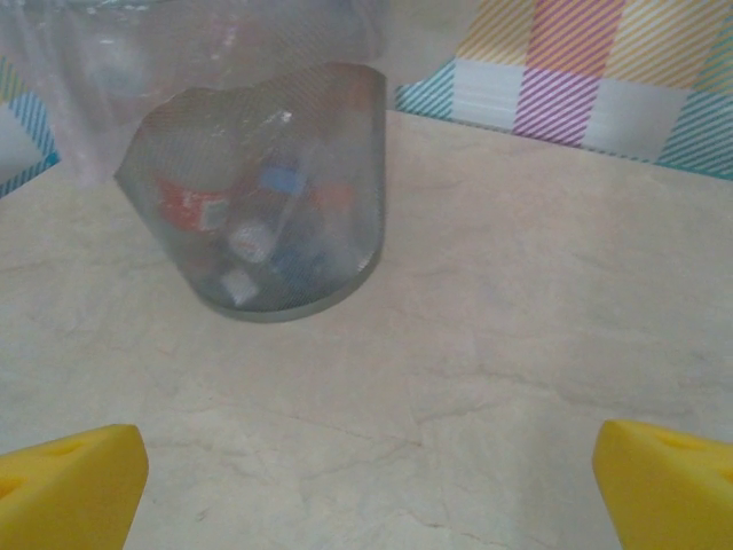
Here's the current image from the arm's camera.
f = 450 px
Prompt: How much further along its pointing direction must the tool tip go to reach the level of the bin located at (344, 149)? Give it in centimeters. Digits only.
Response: 24.4

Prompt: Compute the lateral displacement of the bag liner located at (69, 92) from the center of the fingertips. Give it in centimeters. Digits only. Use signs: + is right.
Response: -14.8

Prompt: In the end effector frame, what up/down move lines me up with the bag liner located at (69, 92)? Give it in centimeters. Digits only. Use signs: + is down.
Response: -5.7

